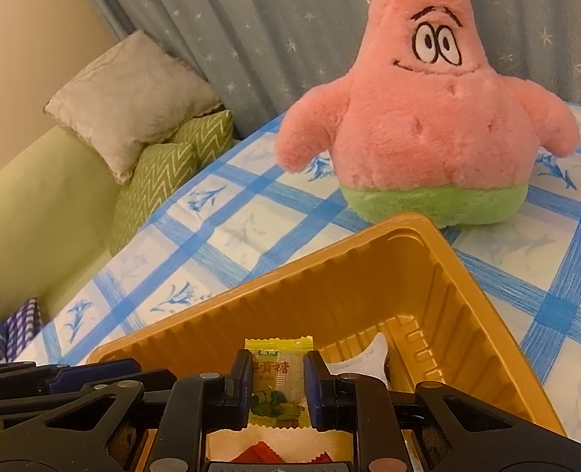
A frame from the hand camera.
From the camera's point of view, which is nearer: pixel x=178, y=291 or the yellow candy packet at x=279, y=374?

the yellow candy packet at x=279, y=374

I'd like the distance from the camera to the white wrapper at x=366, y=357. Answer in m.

0.230 m

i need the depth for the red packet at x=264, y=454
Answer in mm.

202 mm

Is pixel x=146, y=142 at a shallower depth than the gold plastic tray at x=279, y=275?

no

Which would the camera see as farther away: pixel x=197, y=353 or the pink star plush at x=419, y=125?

pixel x=197, y=353

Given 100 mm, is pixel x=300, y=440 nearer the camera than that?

no

